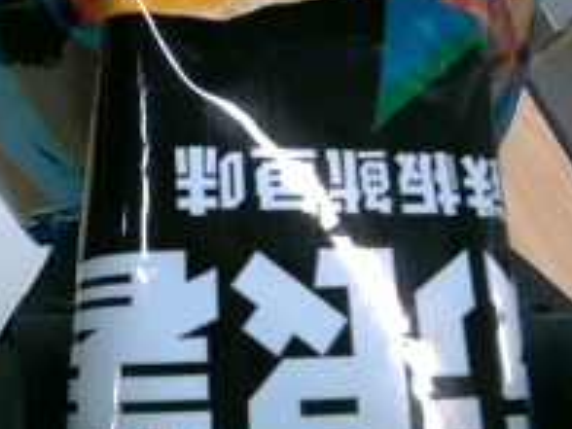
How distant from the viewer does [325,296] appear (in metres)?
0.067

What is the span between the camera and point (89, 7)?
7.2cm

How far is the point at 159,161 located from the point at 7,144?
39mm

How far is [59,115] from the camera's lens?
0.084m

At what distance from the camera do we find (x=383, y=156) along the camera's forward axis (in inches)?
2.81

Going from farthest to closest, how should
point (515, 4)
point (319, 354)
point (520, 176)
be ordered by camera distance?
point (520, 176) > point (515, 4) > point (319, 354)

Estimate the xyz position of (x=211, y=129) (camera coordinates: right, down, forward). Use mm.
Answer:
(-8, -9, 68)

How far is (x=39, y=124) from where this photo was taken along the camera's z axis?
0.087 m

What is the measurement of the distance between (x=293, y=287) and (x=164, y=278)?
1.3 centimetres

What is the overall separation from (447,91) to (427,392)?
0.110 feet

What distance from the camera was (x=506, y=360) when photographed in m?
0.070

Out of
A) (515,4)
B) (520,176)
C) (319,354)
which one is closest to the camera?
(319,354)

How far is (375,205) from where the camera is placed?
70 mm

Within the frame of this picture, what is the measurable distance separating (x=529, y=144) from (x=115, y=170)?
0.467 m

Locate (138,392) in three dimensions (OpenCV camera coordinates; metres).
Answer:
(-0.015, 0.018, 0.062)

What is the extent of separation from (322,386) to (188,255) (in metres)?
0.019

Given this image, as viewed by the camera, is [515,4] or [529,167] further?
[529,167]

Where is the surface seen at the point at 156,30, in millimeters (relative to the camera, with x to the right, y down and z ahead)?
(-14, -20, 68)

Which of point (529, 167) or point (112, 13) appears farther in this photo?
point (529, 167)

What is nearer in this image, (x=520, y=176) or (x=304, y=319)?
(x=304, y=319)

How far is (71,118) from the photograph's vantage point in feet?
0.276

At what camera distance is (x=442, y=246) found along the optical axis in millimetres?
71
